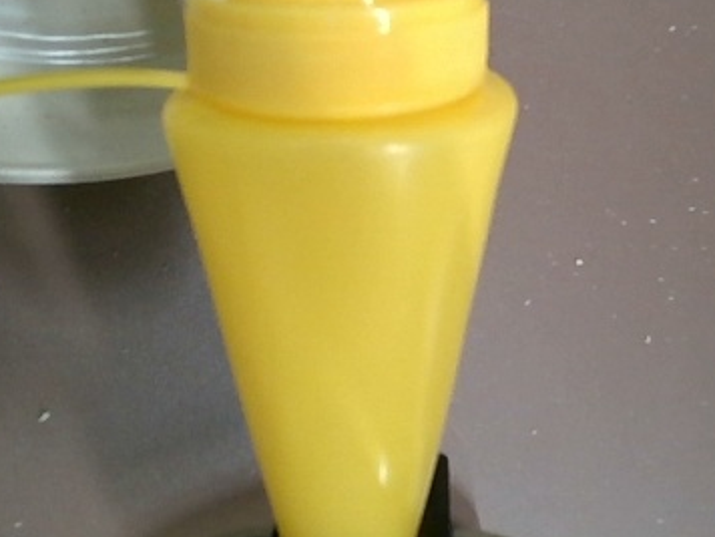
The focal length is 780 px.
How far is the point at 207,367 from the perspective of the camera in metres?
0.233

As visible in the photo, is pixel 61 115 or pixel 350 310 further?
pixel 61 115

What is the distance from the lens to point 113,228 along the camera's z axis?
0.199 metres

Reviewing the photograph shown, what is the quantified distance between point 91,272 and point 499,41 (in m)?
0.126

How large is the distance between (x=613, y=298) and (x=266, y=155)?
0.243m

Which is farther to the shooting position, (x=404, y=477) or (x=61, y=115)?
(x=61, y=115)

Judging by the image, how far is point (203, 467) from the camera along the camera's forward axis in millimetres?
253

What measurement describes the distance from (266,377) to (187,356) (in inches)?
5.30

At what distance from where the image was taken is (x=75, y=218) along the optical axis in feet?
0.633

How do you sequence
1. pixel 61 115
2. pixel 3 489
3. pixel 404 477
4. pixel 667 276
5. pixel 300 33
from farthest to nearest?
pixel 667 276
pixel 3 489
pixel 61 115
pixel 404 477
pixel 300 33

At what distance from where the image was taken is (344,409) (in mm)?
99

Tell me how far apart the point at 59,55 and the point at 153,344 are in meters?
0.088

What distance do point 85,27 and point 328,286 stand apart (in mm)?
102

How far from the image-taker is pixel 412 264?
9.2 cm

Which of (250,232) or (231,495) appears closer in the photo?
(250,232)

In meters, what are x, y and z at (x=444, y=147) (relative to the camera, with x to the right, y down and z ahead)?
(0.010, -0.014, 0.086)

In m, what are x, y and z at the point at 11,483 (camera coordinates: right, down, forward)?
(-0.095, 0.059, 0.226)

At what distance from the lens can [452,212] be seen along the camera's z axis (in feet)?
0.300

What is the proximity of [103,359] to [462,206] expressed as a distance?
152 mm

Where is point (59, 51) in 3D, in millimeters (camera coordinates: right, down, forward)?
(-61, -45, 162)

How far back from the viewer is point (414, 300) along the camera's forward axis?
95 mm

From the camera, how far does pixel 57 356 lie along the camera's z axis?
0.692 ft

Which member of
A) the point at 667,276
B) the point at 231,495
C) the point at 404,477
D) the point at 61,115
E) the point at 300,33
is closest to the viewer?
the point at 300,33
